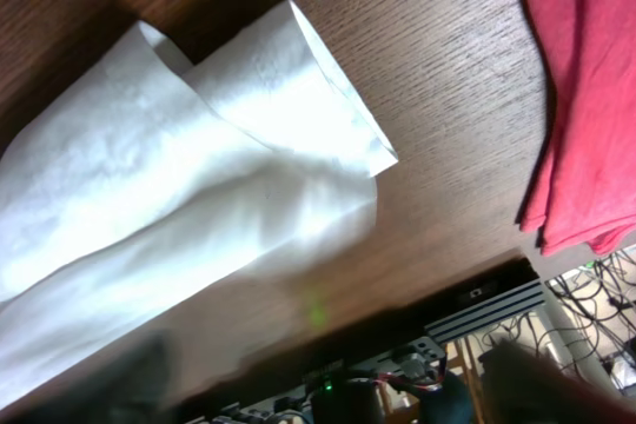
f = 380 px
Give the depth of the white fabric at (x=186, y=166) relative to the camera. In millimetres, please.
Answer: 153 mm
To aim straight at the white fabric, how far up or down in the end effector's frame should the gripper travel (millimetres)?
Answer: 24 mm up
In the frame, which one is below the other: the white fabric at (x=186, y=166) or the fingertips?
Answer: the fingertips
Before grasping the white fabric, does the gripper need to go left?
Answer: yes
